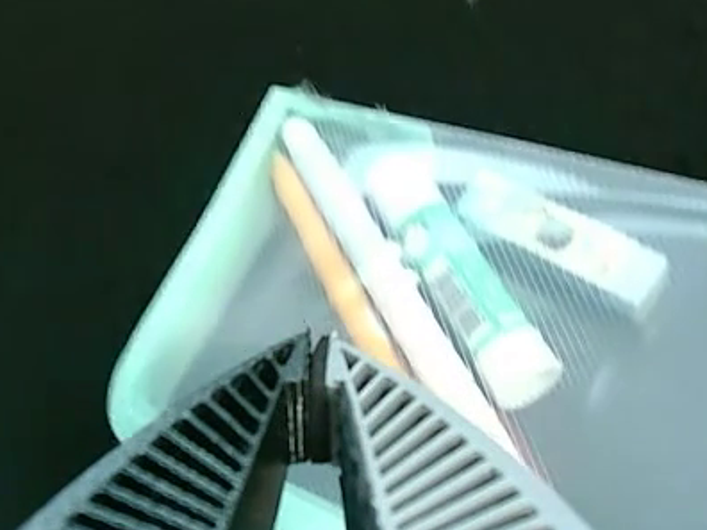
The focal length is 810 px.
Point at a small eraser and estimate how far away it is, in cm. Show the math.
Location: (502, 209)
Endpoints: (469, 183), (659, 293)
Span in the image = sqrt((659 - 469)**2 + (293 - 183)**2) = 220 px
Physical span ~ 6.5 cm
Depth = focal length * physical span / span in the image = 810 * 6.5 / 220 = 23.9 cm
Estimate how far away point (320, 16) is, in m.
0.298
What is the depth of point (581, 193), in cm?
24.4
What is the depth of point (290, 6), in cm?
30.5
